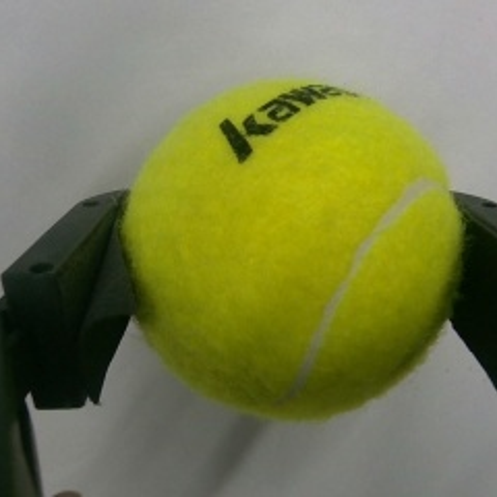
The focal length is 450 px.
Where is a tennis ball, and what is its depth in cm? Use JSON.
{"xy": [290, 230], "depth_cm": 6.0}
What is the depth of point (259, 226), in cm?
6.0
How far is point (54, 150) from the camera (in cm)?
12.2
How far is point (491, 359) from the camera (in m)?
0.09
